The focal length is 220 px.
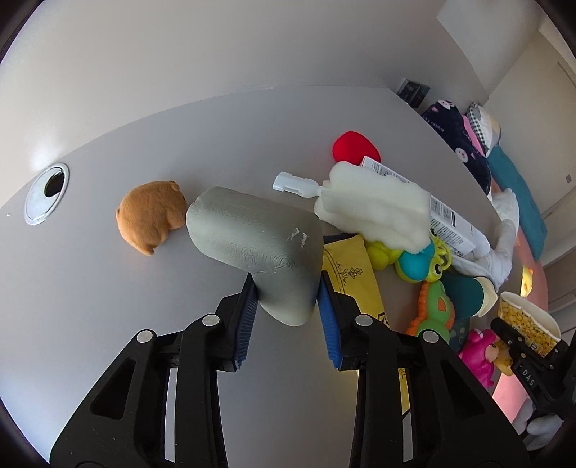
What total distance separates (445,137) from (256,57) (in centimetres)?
54.1

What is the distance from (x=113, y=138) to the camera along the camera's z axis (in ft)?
0.478

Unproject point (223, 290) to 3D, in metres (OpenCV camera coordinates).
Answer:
(-0.038, 0.036, 0.123)

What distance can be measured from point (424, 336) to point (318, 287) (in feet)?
0.185

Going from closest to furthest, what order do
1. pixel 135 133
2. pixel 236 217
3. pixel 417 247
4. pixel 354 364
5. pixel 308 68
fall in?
pixel 354 364, pixel 236 217, pixel 417 247, pixel 135 133, pixel 308 68

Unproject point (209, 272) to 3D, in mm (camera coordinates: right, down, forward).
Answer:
(-48, 26, 126)

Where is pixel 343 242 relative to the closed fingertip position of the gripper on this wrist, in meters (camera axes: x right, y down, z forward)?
(0.035, -0.026, 0.010)

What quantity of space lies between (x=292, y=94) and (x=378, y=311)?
25.2cm

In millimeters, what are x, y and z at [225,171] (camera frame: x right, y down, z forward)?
(-49, -44, 162)

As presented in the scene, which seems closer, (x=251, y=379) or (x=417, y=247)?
(x=251, y=379)

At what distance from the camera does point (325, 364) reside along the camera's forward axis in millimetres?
118

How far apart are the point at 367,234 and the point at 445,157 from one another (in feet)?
0.988

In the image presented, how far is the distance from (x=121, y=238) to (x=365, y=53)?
1.275 feet

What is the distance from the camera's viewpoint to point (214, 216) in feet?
0.294

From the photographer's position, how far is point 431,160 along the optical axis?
0.901ft

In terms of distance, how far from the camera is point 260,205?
94 mm

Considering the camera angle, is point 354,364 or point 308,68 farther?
point 308,68

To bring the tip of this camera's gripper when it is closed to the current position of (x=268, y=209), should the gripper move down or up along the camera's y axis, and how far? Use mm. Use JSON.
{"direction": "up", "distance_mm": 43}

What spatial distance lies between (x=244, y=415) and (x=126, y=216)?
129 mm

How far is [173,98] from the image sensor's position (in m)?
0.171

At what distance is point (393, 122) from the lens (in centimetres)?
28.9

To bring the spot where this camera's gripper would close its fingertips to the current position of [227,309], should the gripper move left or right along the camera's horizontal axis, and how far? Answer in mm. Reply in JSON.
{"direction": "left", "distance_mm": 25}

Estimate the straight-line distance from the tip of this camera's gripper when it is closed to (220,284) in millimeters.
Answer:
41

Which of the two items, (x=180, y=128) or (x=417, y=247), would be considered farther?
(x=180, y=128)

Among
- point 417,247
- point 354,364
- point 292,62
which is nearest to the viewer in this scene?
point 354,364

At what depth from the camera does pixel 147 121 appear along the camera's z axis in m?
0.164

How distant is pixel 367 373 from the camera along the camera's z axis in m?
0.052
